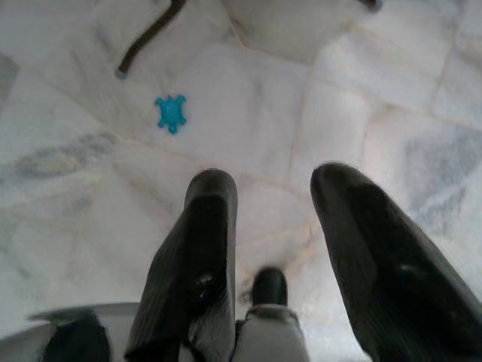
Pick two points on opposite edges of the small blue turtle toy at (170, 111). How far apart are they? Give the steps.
Physical size ≈ 8.5 cm
Opposite edges: (170, 96), (171, 133)
Size in the image = √((171 - 170)² + (133 - 96)²) = 37 px
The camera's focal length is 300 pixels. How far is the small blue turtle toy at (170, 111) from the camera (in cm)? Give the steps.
Distance = focal length × physical size / size in the image = 300 × 8.5 / 37 = 68.9 cm
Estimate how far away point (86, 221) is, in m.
0.67
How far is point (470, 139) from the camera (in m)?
0.64
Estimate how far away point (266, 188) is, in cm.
64.4
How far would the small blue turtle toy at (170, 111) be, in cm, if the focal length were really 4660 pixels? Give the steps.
Distance = focal length × physical size / size in the image = 4660 × 8.5 / 37 = 1070.5 cm
